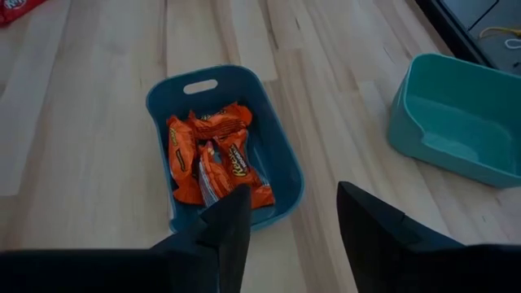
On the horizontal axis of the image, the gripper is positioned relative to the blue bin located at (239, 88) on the right.
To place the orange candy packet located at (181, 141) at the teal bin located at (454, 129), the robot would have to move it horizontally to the right in the image.
